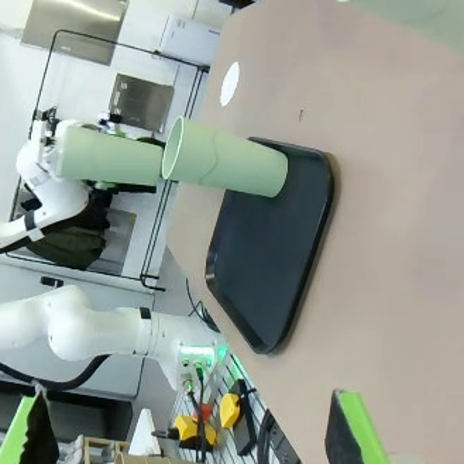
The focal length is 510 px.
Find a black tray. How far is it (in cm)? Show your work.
Pixel: (267, 239)
Edge pixels: (237, 327), (296, 148)
Size in the image = √((296 − 237)² + (327 − 148)²) = 188 px
Real size ≈ 26.3 cm
Distance = focal length × real size ÷ size in the image = 510 × 26.3 ÷ 188 = 71.3 cm
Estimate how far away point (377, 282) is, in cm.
45.6
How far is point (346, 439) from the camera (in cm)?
12.0
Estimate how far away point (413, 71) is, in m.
0.446
